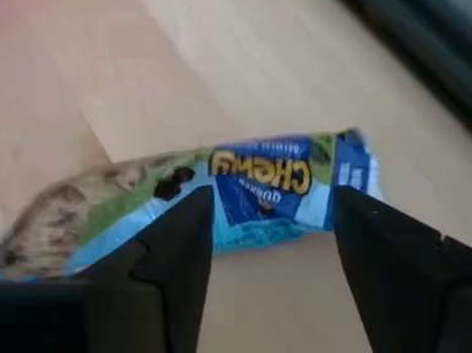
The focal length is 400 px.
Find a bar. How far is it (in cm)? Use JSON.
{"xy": [259, 186], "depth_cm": 12.3}
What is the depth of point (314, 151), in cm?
12.5
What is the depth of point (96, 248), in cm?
12.2
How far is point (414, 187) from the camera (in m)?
0.139
